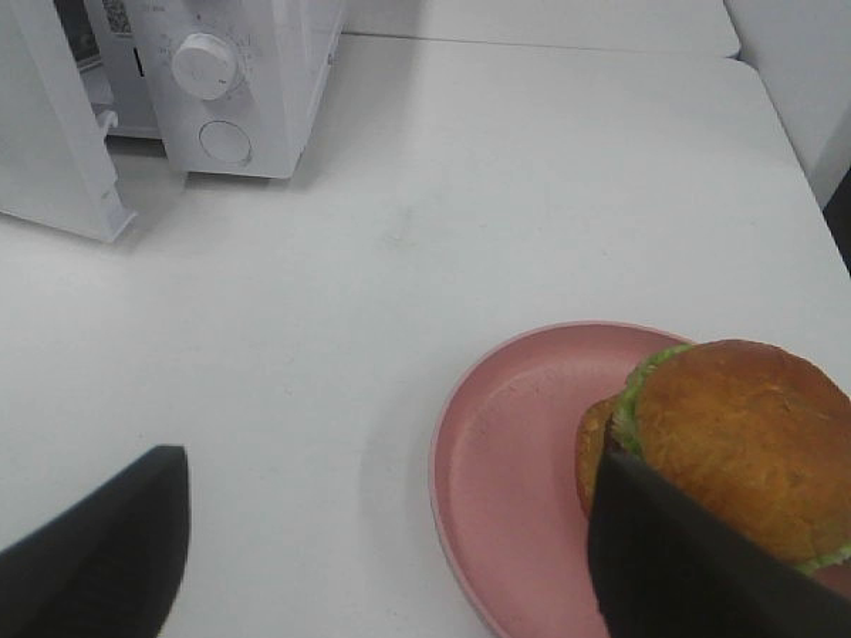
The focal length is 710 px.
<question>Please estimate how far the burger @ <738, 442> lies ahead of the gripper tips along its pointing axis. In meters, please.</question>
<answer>0.138 m</answer>
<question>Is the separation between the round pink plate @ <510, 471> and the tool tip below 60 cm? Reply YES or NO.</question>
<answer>YES</answer>
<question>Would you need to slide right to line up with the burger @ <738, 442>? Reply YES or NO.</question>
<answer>YES</answer>
